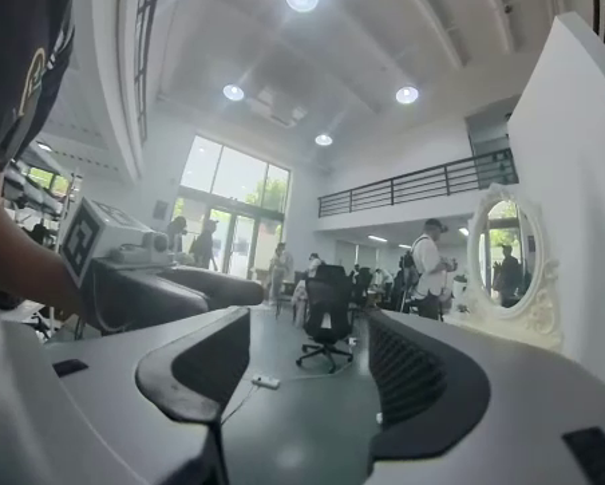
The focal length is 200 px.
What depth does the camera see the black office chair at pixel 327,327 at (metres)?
2.040
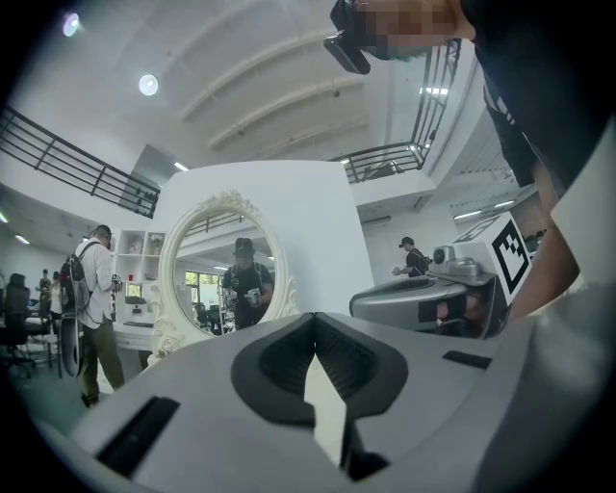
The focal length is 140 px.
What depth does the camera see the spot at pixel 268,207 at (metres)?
1.118
